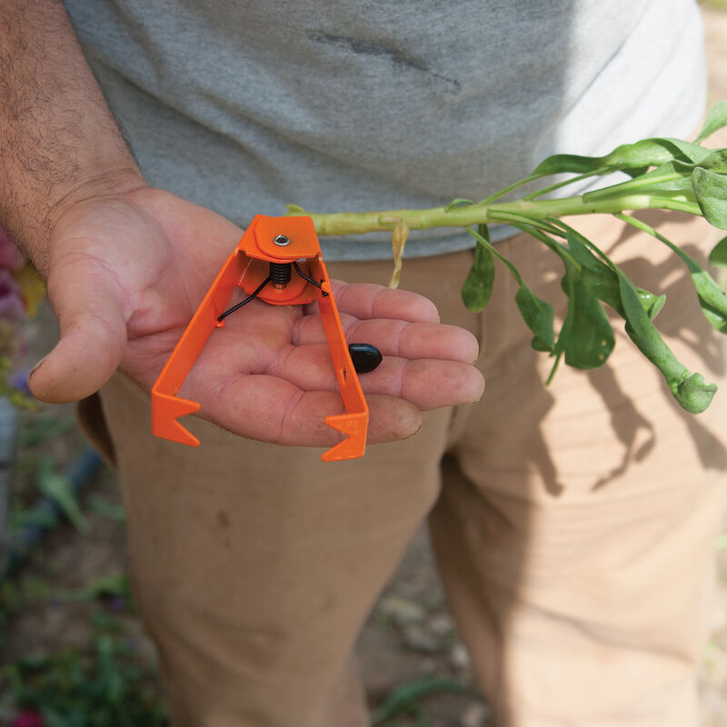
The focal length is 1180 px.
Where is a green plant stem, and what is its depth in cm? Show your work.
Location: (485, 212)
Opposite edges: (293, 215), (696, 204)
Size in the image = sqrt((696 - 293)**2 + (215 - 204)**2) = 403 px
Actual size ~ 17.6 cm
Distance from the camera = focal length * actual size / size in the image = 1180 * 17.6 / 403 = 51.5 cm
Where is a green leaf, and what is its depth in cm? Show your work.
Location: (625, 158)
Opposite edges: (532, 173), (707, 149)
Size in the image = sqrt((707 - 532)**2 + (173 - 149)**2) = 177 px
Actual size ~ 7.2 cm
Distance from the camera = focal length * actual size / size in the image = 1180 * 7.2 / 177 = 48.0 cm
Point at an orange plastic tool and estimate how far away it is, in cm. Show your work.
Location: (272, 282)
Opposite edges: (195, 445), (304, 218)
Size in the image = sqrt((304 - 195)**2 + (445 - 218)**2) = 252 px
Actual size ~ 10.3 cm
Distance from the camera = focal length * actual size / size in the image = 1180 * 10.3 / 252 = 48.2 cm
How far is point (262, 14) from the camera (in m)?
0.499
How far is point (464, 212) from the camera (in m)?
0.514
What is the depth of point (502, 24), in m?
0.500
